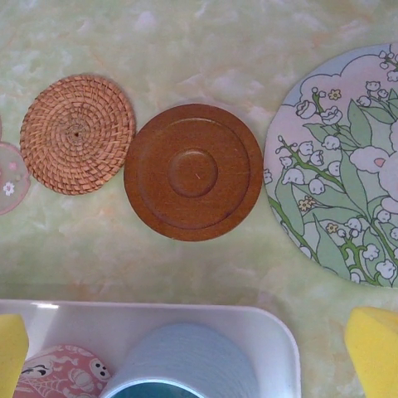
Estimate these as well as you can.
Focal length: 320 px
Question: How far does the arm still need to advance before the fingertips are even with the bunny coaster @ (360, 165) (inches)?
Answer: 6.2 in.

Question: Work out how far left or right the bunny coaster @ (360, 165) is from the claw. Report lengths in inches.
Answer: Right 5.2 in.

